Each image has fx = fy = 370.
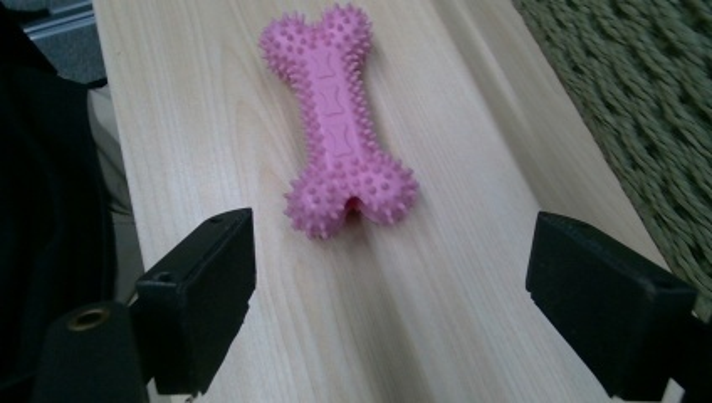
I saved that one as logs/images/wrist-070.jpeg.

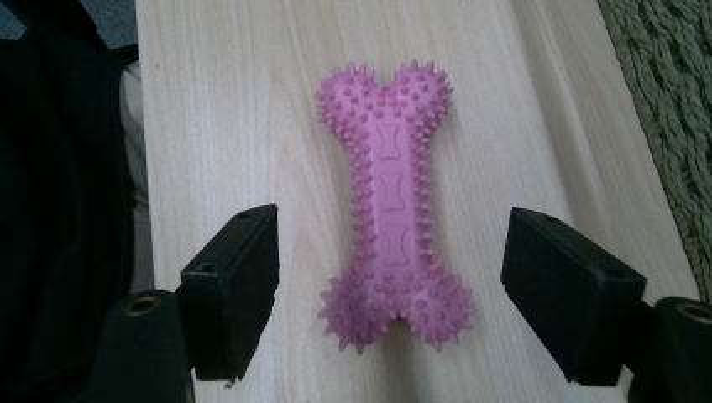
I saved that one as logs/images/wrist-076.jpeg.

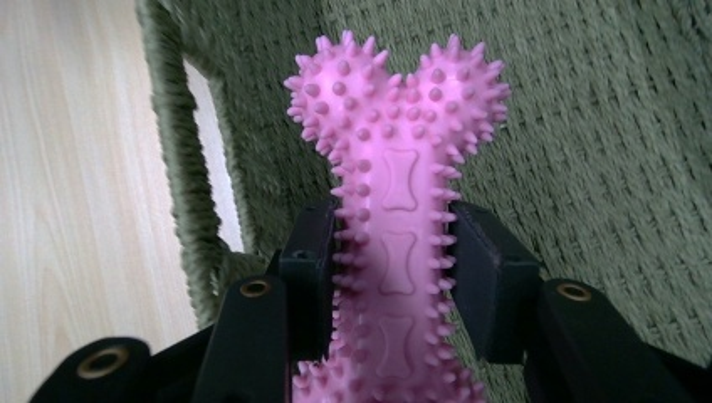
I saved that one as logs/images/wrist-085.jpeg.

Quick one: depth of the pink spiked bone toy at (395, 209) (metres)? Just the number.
0.087
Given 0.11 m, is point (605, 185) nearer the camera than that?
no
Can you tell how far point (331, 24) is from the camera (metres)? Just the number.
0.234
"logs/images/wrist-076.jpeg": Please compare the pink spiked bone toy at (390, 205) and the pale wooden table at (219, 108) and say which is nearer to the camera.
pink spiked bone toy
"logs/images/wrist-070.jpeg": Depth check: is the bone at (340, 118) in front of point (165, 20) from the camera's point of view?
yes
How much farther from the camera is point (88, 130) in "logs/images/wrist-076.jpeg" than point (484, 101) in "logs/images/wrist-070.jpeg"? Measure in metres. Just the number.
0.064
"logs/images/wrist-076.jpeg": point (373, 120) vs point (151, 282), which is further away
point (151, 282)
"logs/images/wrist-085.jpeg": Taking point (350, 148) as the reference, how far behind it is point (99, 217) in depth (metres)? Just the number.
0.152
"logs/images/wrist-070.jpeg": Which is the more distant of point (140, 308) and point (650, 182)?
point (650, 182)
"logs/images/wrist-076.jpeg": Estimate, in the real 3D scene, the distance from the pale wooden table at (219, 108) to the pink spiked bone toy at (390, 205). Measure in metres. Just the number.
0.104
